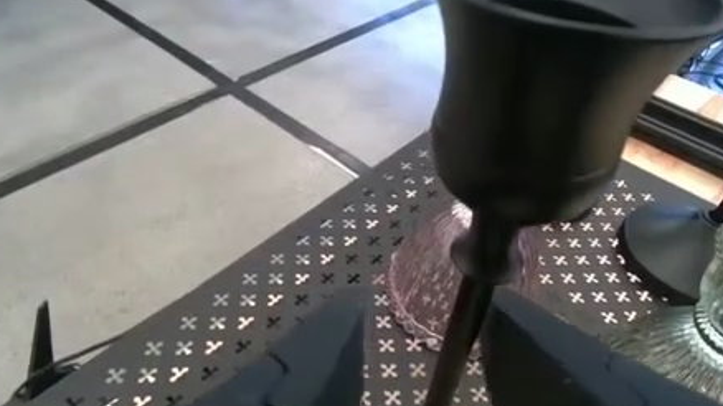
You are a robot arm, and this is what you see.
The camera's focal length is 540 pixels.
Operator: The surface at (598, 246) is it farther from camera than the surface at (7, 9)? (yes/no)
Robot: No
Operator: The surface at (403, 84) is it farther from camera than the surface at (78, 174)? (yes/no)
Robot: Yes
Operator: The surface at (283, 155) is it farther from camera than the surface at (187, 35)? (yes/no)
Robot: No
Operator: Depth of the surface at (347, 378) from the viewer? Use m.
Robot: Approx. 0.08 m
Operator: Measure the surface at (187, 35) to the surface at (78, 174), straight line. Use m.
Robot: Approx. 1.06 m
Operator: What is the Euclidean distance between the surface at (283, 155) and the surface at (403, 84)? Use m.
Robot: Approx. 0.75 m
